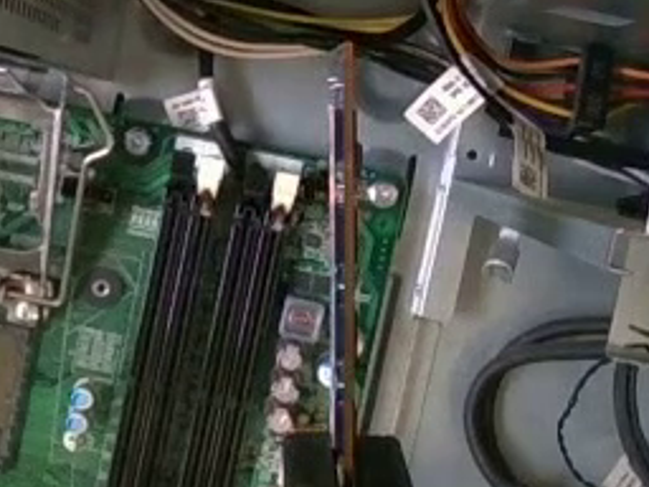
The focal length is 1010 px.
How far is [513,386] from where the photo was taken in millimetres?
317

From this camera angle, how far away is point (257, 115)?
29.5 centimetres

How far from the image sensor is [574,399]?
31.5cm

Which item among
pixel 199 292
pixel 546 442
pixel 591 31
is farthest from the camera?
pixel 546 442

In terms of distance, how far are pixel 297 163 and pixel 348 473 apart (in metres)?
0.145

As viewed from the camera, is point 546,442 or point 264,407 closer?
point 264,407

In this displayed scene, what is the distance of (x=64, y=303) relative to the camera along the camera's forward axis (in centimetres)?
29.0

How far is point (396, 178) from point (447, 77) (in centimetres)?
4.1

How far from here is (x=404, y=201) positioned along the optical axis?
29.2 cm

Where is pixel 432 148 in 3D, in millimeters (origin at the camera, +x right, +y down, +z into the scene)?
(32, -29, 300)

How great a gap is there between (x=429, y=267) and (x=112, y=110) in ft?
0.343

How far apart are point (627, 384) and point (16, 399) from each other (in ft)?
0.567

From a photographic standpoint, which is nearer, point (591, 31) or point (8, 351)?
point (591, 31)

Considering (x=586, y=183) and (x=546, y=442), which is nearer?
(x=586, y=183)

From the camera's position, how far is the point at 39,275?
283 mm

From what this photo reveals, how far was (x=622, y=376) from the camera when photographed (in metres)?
0.289

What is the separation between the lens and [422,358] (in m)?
0.312

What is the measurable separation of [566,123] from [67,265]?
0.142m

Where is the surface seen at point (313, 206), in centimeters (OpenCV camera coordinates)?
(-0.4, -1.1, 29.1)

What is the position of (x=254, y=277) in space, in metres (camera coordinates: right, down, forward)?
(-0.020, 0.009, 0.285)

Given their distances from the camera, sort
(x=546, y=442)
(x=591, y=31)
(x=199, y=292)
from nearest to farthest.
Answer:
(x=591, y=31)
(x=199, y=292)
(x=546, y=442)

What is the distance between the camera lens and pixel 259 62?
29.3 centimetres

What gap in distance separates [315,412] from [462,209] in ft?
0.239
